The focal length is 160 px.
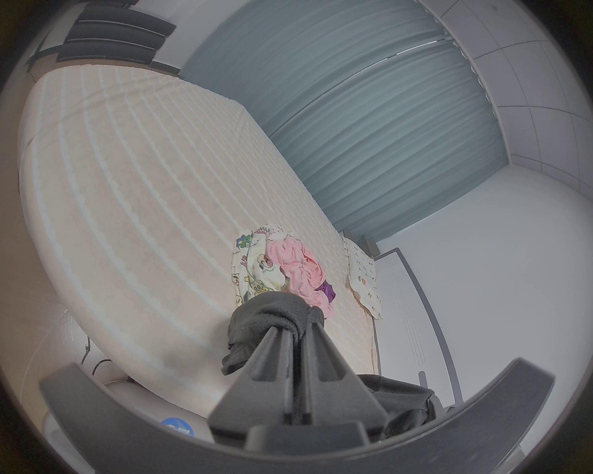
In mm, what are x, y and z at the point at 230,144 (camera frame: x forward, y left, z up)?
(644, 298, 426)

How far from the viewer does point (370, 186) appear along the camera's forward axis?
155.7 centimetres

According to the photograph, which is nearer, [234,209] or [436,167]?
[234,209]

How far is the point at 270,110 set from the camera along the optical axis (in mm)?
1358

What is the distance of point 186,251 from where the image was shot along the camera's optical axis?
0.29 metres

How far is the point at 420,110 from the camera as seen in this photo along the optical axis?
3.459ft

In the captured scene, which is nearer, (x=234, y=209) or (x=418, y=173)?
(x=234, y=209)

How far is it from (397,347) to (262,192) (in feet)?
3.96

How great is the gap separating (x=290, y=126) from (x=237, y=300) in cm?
165.0

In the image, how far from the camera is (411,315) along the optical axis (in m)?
0.90

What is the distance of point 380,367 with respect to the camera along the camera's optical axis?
74.8 centimetres

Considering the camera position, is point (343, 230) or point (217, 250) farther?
point (343, 230)

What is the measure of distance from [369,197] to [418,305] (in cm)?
115.5

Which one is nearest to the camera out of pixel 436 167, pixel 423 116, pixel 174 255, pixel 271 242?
pixel 174 255

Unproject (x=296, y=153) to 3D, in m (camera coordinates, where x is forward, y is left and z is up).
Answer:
(1.540, -0.010, 0.860)

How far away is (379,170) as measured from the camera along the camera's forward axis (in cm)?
145.3

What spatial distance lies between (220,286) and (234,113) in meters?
1.12

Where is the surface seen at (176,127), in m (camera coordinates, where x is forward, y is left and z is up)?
(0.391, 0.400, 0.366)

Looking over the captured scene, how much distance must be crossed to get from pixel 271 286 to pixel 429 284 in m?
1.27

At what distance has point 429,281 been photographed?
39.17 inches

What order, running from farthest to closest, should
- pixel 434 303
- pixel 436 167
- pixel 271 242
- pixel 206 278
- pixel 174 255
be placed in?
pixel 436 167 → pixel 434 303 → pixel 271 242 → pixel 206 278 → pixel 174 255

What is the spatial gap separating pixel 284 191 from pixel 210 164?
19.15 inches

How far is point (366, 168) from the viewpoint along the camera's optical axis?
1480 millimetres
